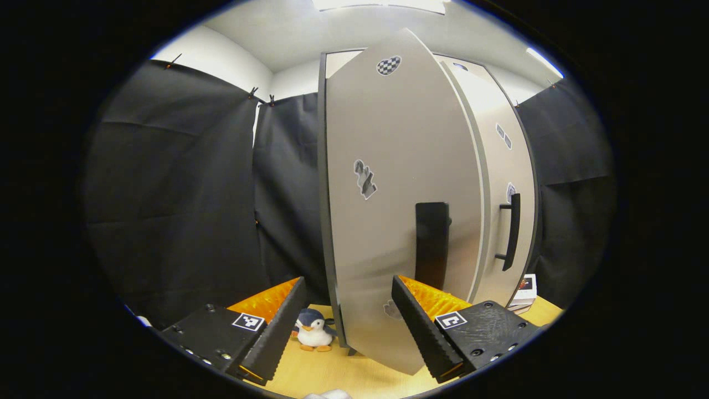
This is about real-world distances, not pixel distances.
> Report the point-to-point distance between point (x=223, y=207) and point (x=459, y=316). No need to be exact.
33 in.
> If I'm looking through this camera, how far away is point (x=251, y=189)? No need to be exact.
31 in.
> What depth would a depth sensor at the camera report for point (x=459, y=316)? No need to be exact.
2 in.
> What's the z-distance of point (x=282, y=133) from the camera? No need to be exact.
33 in.
> What depth does the camera see point (x=292, y=158) at? No need to be exact.
33 in.
